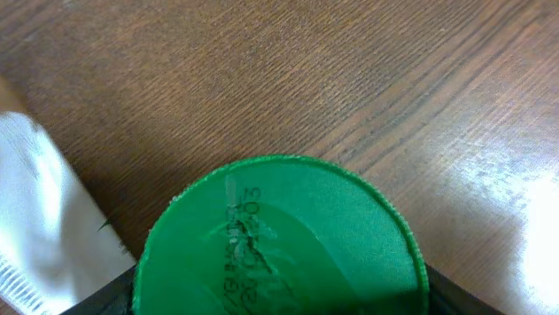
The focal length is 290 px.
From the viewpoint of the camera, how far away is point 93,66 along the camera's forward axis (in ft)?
0.483

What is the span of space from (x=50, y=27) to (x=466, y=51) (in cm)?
22.4

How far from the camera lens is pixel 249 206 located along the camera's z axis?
64mm

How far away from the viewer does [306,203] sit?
65mm

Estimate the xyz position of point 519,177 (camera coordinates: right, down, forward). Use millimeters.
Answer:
(134, 11, 158)

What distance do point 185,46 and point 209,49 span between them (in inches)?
0.49

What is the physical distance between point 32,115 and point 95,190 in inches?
1.93

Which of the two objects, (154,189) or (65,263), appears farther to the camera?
(154,189)

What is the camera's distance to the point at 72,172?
5.11 inches

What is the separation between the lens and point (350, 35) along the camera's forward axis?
0.157m

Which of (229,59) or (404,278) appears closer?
(404,278)

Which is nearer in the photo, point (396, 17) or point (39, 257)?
point (39, 257)

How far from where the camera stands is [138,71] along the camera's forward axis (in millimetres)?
148

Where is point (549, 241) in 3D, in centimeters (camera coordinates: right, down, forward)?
(15.0, 4.7, 15.6)

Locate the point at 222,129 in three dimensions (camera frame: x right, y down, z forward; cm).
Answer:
(-2.9, -1.4, 14.9)

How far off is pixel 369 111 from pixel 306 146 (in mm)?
40

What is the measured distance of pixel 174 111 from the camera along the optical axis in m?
0.148

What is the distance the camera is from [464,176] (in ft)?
0.511

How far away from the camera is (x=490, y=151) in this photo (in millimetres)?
158

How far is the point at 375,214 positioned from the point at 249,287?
33 millimetres

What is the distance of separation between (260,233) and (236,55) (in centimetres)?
11.4

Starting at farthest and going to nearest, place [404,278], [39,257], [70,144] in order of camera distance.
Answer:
[70,144]
[39,257]
[404,278]

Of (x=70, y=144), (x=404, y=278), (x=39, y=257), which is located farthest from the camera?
(x=70, y=144)
